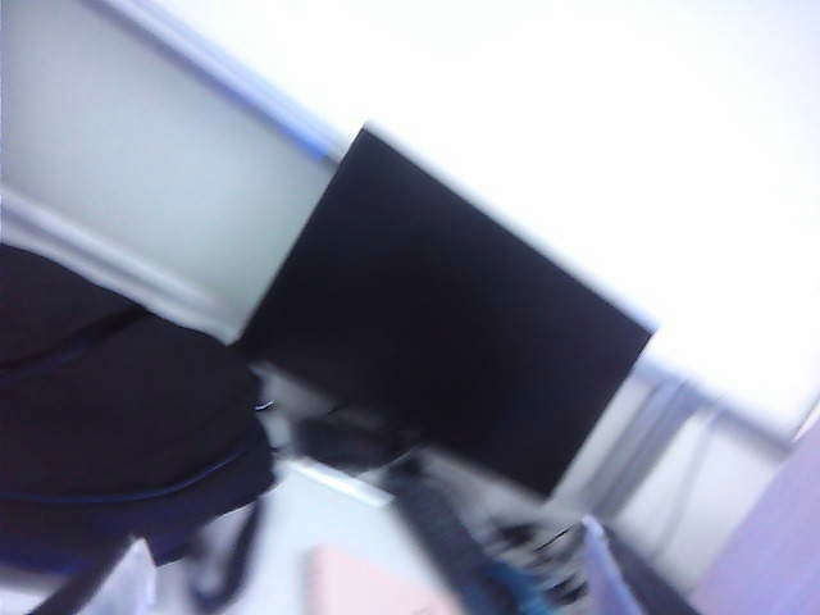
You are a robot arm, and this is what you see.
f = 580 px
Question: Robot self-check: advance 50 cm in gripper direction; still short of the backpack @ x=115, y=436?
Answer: No.

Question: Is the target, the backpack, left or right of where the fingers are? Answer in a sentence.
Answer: Aligning the TCP with the backpack requires a shift to the left.

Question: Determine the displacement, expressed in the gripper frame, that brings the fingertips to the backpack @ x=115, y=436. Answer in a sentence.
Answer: Shift 21.2 cm to the left, 20.3 cm down and 25.6 cm forward.

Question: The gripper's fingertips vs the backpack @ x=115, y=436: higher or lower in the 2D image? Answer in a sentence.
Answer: The gripper's fingertips are lower in the 2D image.

